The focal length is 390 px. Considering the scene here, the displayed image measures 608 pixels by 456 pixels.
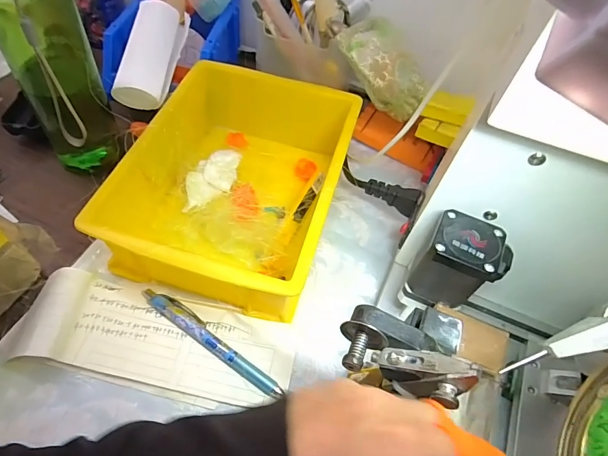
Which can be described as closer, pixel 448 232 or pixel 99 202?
pixel 448 232

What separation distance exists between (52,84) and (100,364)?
0.231 metres

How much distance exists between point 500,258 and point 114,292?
0.964 feet

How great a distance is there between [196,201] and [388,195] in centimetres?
18.1

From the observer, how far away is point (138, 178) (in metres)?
0.328

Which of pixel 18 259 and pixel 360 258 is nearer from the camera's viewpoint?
pixel 18 259

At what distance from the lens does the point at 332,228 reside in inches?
15.66

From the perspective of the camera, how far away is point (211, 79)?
0.421m

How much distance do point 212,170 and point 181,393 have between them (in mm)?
215

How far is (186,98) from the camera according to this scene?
0.388 meters

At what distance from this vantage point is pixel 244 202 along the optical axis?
0.373m

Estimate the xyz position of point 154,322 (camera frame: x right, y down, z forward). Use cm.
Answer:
(-12.6, 8.0, 30.6)

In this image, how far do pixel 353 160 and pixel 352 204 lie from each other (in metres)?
0.068

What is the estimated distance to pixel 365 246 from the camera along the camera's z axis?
15.24 inches

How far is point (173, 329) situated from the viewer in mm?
305

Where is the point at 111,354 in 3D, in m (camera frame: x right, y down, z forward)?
(-0.152, 0.100, 0.283)

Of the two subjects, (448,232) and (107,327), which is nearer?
(448,232)

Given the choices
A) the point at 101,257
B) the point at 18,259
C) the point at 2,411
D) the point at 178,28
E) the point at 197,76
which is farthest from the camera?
the point at 178,28

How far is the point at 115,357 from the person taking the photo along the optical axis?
28.2 centimetres

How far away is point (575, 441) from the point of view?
192mm

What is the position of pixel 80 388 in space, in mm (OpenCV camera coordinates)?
(-169, 121, 266)

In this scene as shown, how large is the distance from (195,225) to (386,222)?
19.0 centimetres

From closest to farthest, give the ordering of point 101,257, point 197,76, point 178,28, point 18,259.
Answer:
point 18,259
point 101,257
point 197,76
point 178,28
